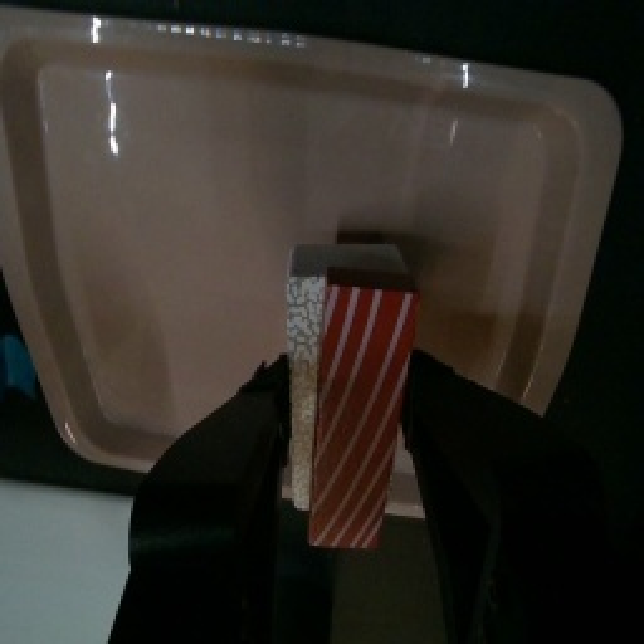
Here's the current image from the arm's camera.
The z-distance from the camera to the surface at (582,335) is 136 millimeters.
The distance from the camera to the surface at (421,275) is 129 millimeters.
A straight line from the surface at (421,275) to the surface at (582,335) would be 61 millimeters long.
